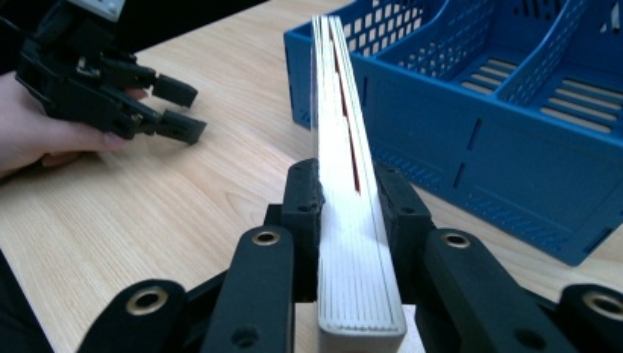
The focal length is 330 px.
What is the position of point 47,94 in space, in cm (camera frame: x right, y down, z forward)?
(-19.1, -5.9, 23.9)

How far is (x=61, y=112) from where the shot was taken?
0.253m

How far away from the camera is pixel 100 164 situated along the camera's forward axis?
0.304 metres

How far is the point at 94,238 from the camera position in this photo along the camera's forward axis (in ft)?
0.801

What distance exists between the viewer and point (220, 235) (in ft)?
0.786

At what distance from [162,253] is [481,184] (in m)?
0.224

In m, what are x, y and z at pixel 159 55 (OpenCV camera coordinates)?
(-0.214, -0.172, 0.466)

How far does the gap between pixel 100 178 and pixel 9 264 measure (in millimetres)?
88

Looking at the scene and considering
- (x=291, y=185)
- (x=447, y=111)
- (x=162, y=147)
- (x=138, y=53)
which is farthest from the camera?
(x=138, y=53)

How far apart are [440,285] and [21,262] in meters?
0.286

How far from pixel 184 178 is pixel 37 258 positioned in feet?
0.375

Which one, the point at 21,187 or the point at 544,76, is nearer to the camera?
the point at 21,187

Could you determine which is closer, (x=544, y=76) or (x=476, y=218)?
(x=476, y=218)

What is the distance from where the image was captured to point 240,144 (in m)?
0.313

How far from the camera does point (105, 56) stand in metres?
0.296

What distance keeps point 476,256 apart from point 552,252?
19.0cm

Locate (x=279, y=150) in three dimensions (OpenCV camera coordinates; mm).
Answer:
(-29, -24, 302)

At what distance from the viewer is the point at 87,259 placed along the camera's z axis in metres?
0.231

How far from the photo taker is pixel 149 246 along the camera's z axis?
0.775 ft

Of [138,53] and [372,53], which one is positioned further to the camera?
[138,53]

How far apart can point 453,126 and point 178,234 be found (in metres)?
0.206

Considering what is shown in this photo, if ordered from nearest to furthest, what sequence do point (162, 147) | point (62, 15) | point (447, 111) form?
point (447, 111) → point (62, 15) → point (162, 147)

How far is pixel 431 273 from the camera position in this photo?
70mm
